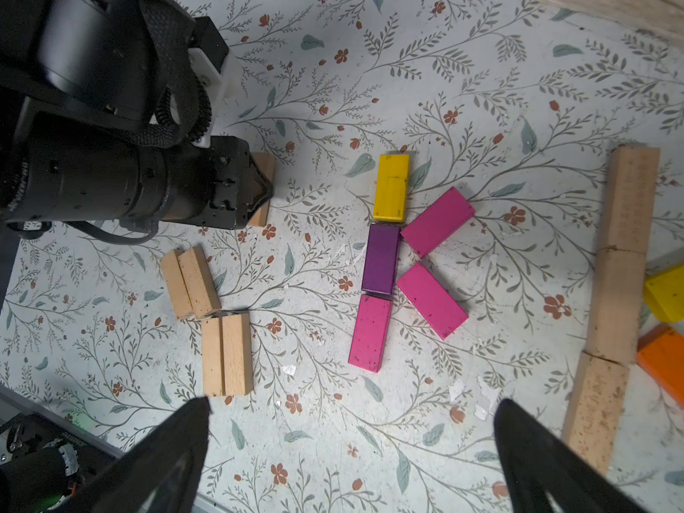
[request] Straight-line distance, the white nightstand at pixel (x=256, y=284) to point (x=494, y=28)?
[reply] I'd need a view that shows the white nightstand, and this one doesn't.
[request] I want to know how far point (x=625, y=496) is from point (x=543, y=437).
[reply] about 1.7 centimetres
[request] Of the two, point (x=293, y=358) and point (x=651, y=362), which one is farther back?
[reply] point (x=293, y=358)
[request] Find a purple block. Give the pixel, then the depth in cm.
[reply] (x=380, y=260), 26.7 centimetres
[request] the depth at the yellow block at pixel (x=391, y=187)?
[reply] about 27.1 centimetres
